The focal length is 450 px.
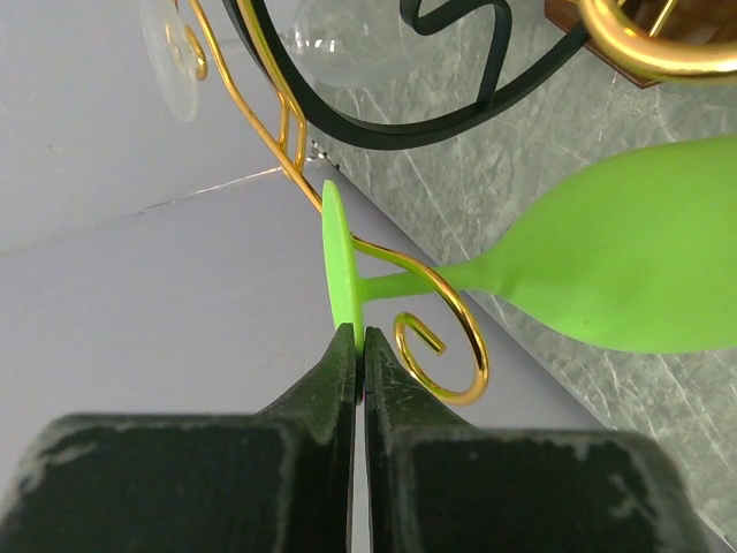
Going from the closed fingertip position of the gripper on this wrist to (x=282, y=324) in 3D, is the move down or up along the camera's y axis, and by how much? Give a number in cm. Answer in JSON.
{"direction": "down", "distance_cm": 2.7}

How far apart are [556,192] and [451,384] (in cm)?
32.0

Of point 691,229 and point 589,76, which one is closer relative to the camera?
point 691,229

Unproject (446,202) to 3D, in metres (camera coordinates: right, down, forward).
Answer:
(0.082, -0.081, 0.471)

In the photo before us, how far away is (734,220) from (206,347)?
39.9 centimetres

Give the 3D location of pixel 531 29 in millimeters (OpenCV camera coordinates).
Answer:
(124, -189, 338)

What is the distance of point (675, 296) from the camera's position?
0.468 feet

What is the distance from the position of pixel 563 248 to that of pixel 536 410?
35.1cm

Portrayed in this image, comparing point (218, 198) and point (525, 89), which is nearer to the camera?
point (525, 89)

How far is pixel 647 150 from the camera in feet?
0.527

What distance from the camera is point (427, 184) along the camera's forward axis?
48.2cm

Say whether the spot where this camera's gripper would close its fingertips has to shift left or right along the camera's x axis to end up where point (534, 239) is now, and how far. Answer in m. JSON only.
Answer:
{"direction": "right", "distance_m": 0.056}

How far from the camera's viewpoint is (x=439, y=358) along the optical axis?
0.469 m

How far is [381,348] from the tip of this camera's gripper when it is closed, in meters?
0.030

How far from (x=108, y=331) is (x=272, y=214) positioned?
9.06 inches

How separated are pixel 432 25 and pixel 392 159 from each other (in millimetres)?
327

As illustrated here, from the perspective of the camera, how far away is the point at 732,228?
13.8 cm

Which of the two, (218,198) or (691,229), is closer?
(691,229)

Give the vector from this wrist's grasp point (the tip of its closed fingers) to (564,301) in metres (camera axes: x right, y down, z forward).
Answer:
(0.066, -0.011, 0.003)

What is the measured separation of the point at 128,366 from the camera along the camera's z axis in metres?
0.396

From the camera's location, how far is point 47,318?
410 mm

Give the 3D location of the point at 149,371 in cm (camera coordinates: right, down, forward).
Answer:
(-19.3, 8.1, 39.7)

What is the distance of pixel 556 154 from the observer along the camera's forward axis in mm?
361

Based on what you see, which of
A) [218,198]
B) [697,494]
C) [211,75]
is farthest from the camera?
[218,198]

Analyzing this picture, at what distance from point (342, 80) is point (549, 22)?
15.9 cm

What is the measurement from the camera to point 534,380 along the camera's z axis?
474 millimetres

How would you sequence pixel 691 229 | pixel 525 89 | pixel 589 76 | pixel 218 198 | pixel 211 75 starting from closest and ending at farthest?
pixel 691 229, pixel 525 89, pixel 589 76, pixel 211 75, pixel 218 198
